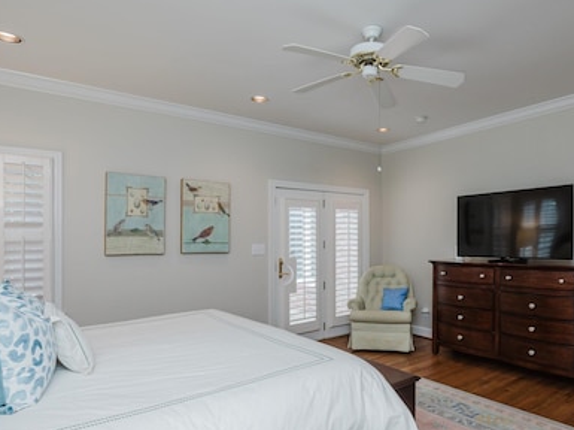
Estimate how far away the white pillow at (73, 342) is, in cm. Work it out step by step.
Edge pixels: (54, 304), (70, 371)
Real size: about 28.7 cm
Apparent size = sqrt((70 - 54)^2 + (371 - 304)^2) = 69 px
Focal length: about 410 px
Depth = focal length * real size / apparent size = 410 * 28.7 / 69 = 170.5 cm
